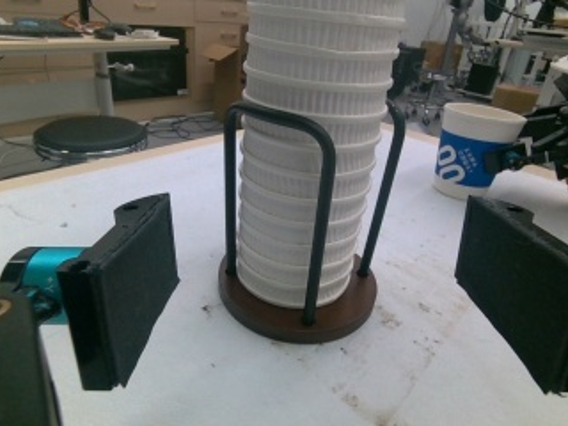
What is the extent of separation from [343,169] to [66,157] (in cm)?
106.2

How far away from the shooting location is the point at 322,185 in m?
0.181

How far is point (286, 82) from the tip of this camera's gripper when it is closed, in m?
0.090

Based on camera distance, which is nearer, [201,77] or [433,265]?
[433,265]

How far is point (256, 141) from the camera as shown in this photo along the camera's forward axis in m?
0.197

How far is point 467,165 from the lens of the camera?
15.82 inches

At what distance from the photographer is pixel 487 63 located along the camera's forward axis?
13.747 feet

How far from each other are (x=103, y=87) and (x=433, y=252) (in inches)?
73.21

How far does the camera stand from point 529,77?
11.780ft

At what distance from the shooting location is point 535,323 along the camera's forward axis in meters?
0.077

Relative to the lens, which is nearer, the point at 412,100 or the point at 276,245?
the point at 276,245

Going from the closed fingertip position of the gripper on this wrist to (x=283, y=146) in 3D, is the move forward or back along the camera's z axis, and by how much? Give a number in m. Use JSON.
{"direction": "forward", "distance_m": 0.074}

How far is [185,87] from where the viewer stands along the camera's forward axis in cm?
280.8

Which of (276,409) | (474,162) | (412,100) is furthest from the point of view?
(412,100)

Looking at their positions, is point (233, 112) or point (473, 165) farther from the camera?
point (473, 165)

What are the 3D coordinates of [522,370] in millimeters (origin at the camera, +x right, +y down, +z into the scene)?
(138, 91, 222)

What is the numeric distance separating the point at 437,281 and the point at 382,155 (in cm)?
27.7

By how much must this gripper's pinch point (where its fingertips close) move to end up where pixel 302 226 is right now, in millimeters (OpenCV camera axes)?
(1, 0, 92)

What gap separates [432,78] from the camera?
351.4 centimetres

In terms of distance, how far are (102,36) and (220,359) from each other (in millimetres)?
1512

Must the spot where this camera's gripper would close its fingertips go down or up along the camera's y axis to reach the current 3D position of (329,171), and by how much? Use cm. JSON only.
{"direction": "up", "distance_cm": 2.6}

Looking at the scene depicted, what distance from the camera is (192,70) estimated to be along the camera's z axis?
2.771 m

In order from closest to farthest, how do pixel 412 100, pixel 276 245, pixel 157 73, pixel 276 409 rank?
pixel 276 409 → pixel 276 245 → pixel 157 73 → pixel 412 100

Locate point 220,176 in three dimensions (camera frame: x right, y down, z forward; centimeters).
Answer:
(-6.9, -4.0, 42.2)

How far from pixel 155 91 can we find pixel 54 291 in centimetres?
283.5

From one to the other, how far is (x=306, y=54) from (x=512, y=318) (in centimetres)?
13.0

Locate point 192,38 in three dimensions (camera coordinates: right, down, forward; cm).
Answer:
(-64.0, -122.2, 268.1)
